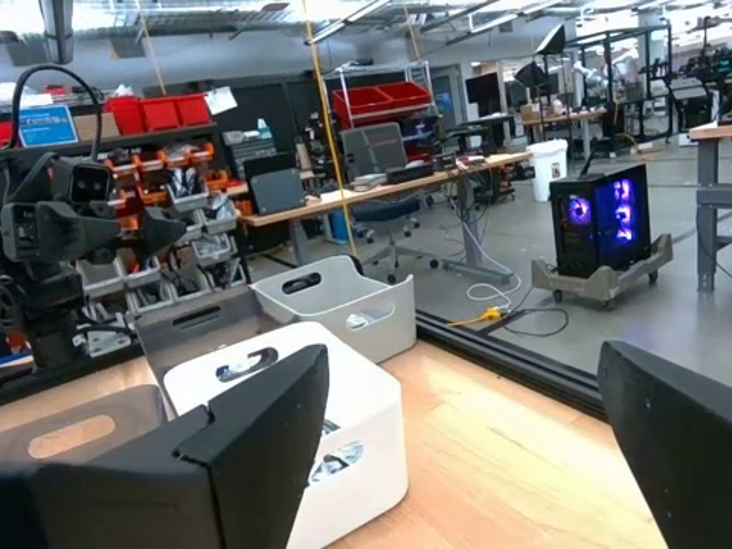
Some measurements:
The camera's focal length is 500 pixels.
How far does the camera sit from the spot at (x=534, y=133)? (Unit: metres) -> 4.23 m
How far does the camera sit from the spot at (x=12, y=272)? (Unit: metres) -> 0.63 m
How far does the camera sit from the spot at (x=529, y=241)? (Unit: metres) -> 3.32 m
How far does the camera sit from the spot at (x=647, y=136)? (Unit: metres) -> 4.06 m
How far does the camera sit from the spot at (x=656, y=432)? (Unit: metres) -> 0.08 m
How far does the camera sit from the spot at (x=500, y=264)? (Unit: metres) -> 2.98 m
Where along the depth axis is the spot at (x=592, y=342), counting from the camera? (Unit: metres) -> 1.92 m
